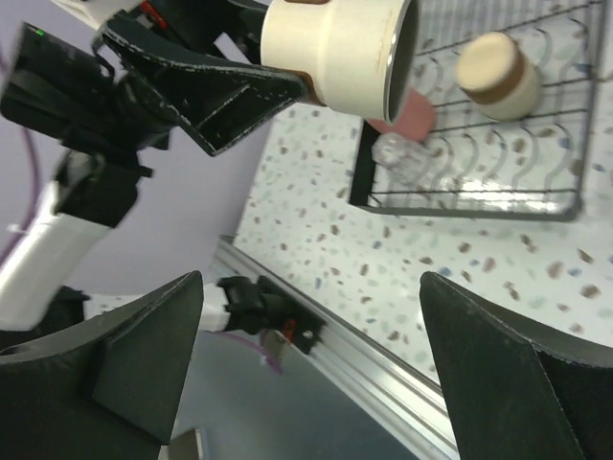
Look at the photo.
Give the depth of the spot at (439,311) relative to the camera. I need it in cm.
approximately 12.7 cm

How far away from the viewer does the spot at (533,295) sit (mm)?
approximately 433 mm

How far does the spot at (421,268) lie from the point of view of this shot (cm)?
approximately 53.8 cm

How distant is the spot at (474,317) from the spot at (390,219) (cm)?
approximately 49.8 cm

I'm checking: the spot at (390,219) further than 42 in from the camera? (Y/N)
N

